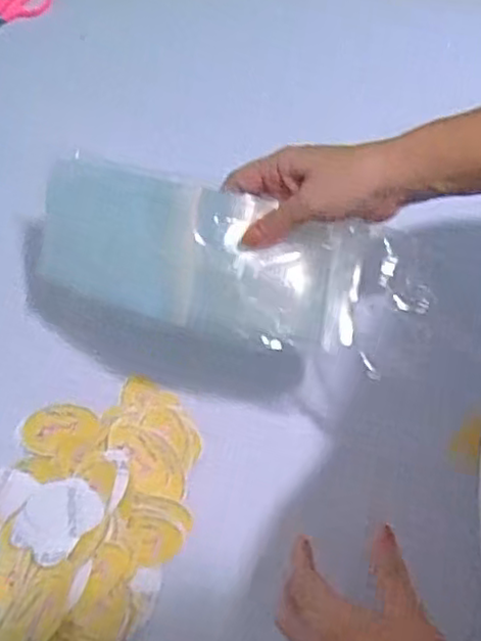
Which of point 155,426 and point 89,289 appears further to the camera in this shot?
point 155,426

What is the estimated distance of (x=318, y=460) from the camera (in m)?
0.602

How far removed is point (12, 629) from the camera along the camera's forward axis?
573 mm

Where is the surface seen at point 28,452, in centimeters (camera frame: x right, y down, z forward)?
(-17.7, 10.7, 62.1)

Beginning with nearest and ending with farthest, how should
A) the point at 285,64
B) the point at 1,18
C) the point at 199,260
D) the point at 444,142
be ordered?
1. the point at 444,142
2. the point at 199,260
3. the point at 1,18
4. the point at 285,64

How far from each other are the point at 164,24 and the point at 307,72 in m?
0.199

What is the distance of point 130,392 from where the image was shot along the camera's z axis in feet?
2.077

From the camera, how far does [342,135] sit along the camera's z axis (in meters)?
0.992

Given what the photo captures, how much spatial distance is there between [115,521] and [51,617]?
78 millimetres

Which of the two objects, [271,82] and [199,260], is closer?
[199,260]

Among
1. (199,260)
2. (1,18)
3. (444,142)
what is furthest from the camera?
(1,18)

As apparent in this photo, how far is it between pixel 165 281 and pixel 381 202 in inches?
6.41

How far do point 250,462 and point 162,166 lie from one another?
0.460 meters

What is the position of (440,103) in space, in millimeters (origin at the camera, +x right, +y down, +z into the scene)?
(275, -296, 914)

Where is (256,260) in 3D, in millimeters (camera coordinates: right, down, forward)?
(12, -44, 495)

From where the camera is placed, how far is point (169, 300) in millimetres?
509

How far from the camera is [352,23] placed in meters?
0.816

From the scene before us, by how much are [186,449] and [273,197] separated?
232 millimetres

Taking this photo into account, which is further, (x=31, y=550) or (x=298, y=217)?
(x=31, y=550)

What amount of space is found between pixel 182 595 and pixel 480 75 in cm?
70.6

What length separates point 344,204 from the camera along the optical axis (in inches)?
18.67

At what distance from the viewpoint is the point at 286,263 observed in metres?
0.493

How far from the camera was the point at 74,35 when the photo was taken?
0.789 meters
